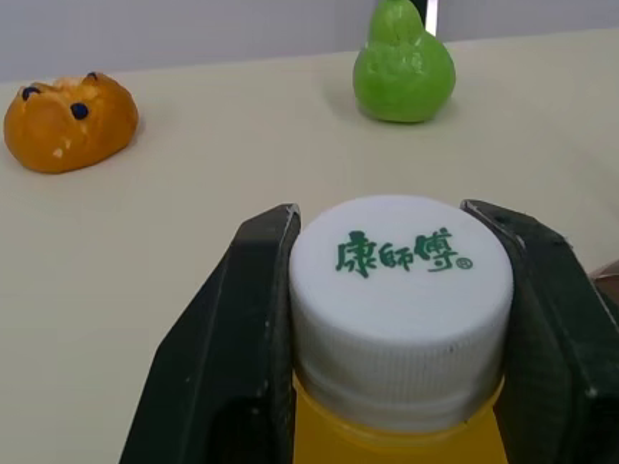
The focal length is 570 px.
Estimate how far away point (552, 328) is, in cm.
6.4
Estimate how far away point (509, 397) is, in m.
0.075
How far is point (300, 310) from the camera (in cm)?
7.3
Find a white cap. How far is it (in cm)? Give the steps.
Pixel: (404, 281)
Edges: (401, 196), (401, 431)
Size in pixels = 431 - 196 = 235 px
Physical size ~ 3.3 cm
Distance from the camera = focal length * physical size / size in pixels = 570 * 3.3 / 235 = 8.0 cm
